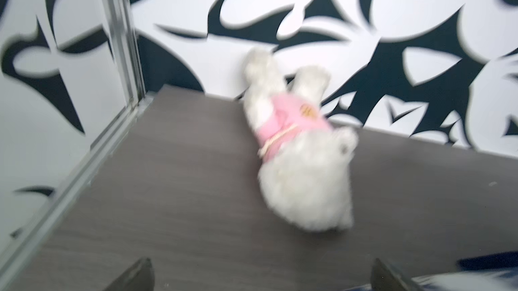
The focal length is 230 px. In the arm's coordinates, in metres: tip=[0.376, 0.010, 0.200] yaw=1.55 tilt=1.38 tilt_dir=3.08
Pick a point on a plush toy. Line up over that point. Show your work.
Plush toy: at (306, 150)
Spot straight below the gripper: below the image
Gap right in the image ~ 0.070 m
Gap up in the image ~ 0.160 m
Image right, in the arm's axes = (cos(yaw), sin(yaw)) = (cos(1.55), sin(1.55)) = (0.021, 1.000)
Image up, in the arm's axes = (-sin(yaw), cos(yaw)) = (-1.000, 0.021)
Move = gap right * image right + gap up * image up = 0.070 * (0.021, 1.000) + 0.160 * (-1.000, 0.021) = (-0.159, 0.073) m
New position = tip + move = (0.376, 0.010) + (-0.159, 0.073) = (0.217, 0.083) m
Distance to move = sqrt((-0.159)**2 + 0.073**2) = 0.175 m
Lined up to begin with (within 0.02 m)? 0.175 >= 0.02, so no
